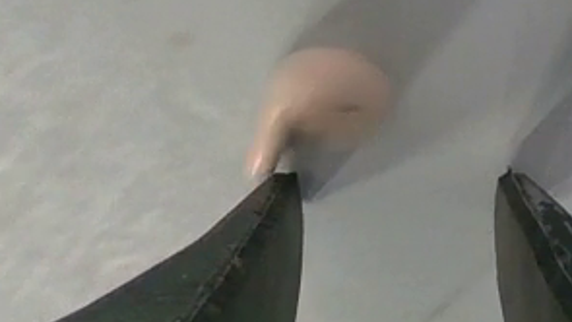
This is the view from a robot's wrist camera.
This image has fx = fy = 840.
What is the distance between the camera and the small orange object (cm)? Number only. 14.1
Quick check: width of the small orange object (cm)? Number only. 2.4
